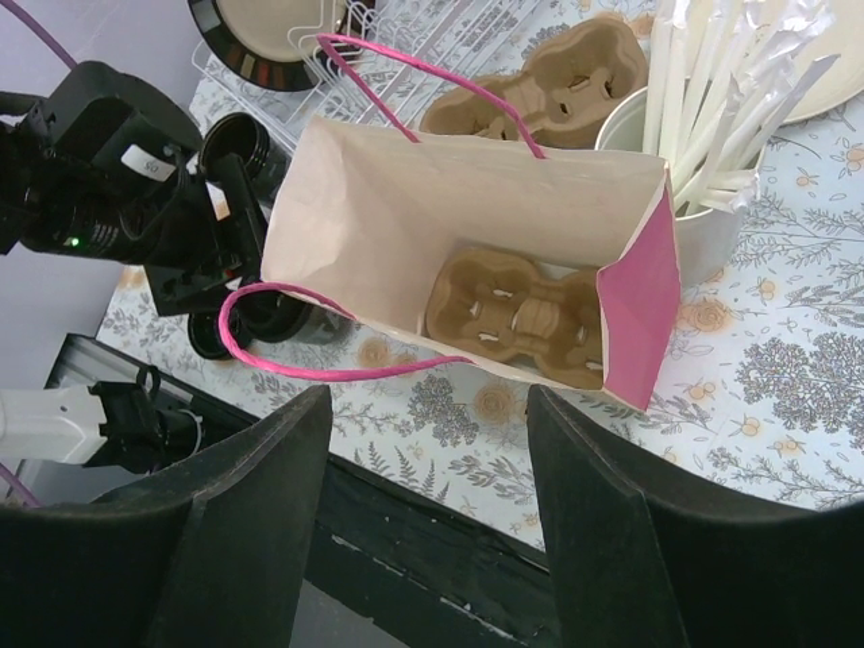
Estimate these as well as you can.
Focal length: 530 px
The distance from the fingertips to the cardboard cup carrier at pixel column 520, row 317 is 34.6 centimeters.
